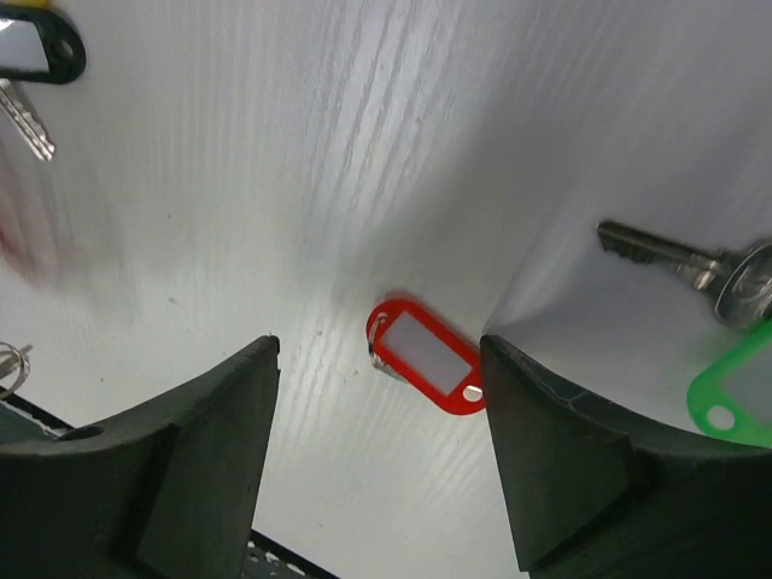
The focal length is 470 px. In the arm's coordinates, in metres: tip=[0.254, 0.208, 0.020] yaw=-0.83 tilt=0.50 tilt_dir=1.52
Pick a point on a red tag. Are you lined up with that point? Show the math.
Red tag: at (408, 337)
Going straight down, the gripper lands at: (394, 322)
Offset right in the picture ≈ 0.005 m
Offset up in the picture ≈ -0.005 m
Picture right, in the arm's axes = (cos(yaw), sin(yaw)) = (cos(-0.83), sin(-0.83)) = (0.675, -0.738)
Picture up, in the arm's axes = (-sin(yaw), cos(yaw)) = (0.738, 0.675)
Move = offset right × picture right + offset up × picture up = 0.005 × (0.675, -0.738) + (-0.005) × (0.738, 0.675) = (0.000, -0.007) m
Goal = tip + move = (0.254, 0.208) + (0.000, -0.007) = (0.254, 0.201) m
Distance to move = √(0.000² + (-0.007)²) = 0.007 m
Lined up (within 0.02 m)? 0.007 < 0.02, so yes
